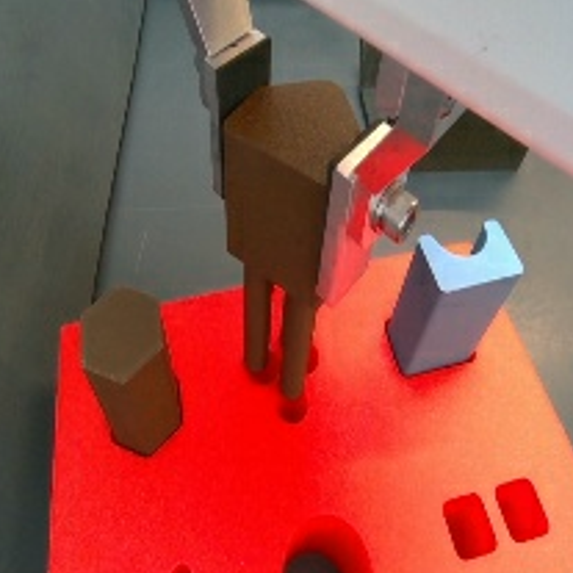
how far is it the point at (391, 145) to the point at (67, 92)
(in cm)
roughly 28.8 cm

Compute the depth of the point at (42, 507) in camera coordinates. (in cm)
roughly 20.6 cm

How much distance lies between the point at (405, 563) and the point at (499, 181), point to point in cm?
roughly 26.9 cm

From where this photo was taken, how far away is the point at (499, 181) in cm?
roughly 36.2 cm

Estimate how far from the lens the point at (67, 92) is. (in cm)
roughly 31.1 cm

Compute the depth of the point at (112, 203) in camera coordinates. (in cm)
roughly 32.1 cm

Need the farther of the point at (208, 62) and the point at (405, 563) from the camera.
the point at (405, 563)

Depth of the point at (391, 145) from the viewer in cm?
roughly 10.5 cm

